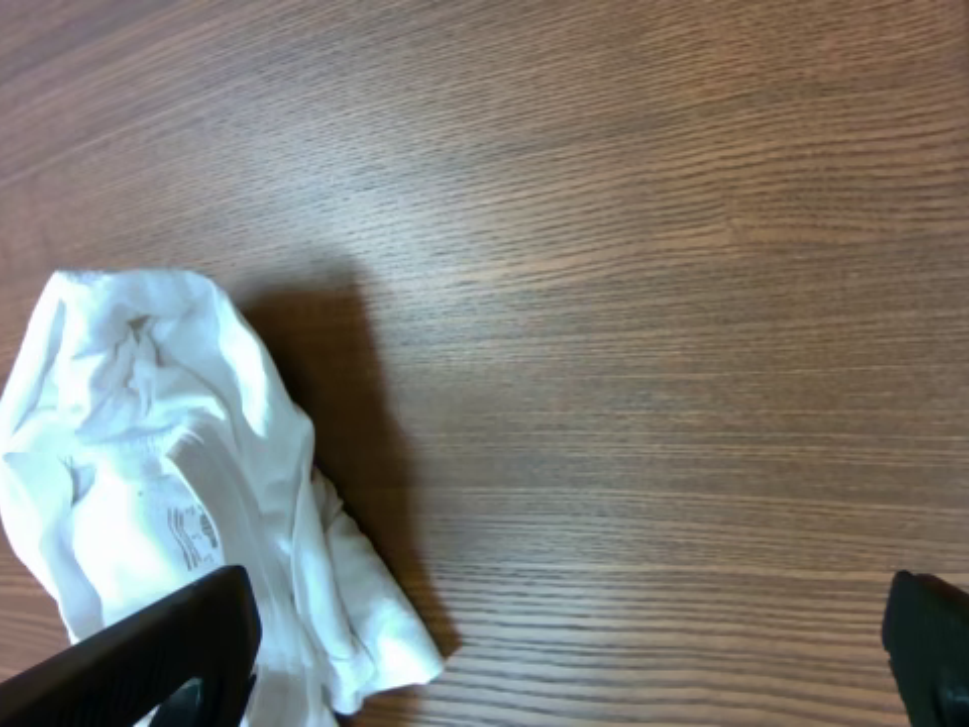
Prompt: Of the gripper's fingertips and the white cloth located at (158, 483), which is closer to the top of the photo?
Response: The white cloth located at (158, 483).

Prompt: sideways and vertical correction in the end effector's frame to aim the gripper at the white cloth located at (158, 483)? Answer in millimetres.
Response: 166 mm to the left, 76 mm down.

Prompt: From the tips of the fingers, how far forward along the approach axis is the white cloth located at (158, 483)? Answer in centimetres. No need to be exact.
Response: 14 cm.

